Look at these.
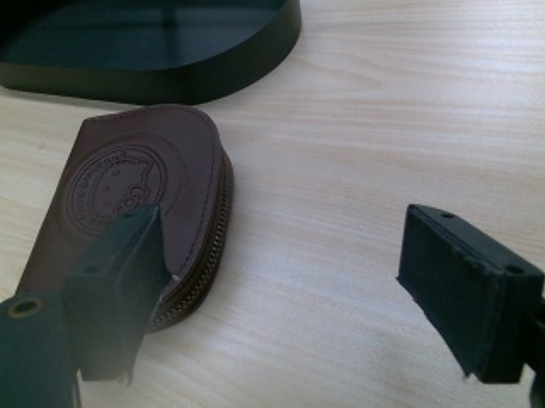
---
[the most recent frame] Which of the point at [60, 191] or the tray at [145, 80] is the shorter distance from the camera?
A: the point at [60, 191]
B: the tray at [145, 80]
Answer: A
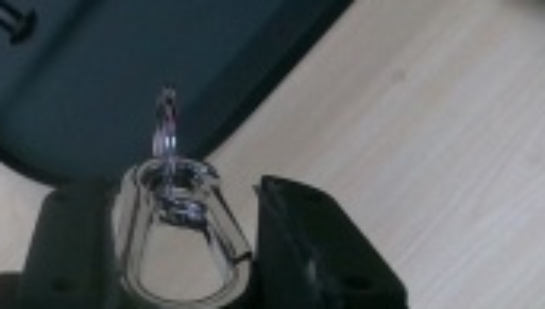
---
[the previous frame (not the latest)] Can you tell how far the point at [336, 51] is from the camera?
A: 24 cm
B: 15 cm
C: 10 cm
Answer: A
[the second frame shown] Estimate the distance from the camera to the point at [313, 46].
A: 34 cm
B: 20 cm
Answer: A
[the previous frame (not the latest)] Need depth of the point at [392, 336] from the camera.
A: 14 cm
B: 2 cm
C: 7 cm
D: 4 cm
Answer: A
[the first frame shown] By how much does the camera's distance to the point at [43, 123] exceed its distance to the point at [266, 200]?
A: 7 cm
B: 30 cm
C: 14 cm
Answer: A
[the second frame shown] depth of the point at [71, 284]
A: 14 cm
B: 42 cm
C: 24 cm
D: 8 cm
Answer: D
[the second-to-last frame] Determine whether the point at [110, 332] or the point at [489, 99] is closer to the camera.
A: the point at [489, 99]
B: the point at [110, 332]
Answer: B
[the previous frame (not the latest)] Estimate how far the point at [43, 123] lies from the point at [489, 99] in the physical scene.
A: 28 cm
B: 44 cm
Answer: A
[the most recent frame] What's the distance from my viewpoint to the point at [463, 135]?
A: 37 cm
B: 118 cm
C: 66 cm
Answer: A
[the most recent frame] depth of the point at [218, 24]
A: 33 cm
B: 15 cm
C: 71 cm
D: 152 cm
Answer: A
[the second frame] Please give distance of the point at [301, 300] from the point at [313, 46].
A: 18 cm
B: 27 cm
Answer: B
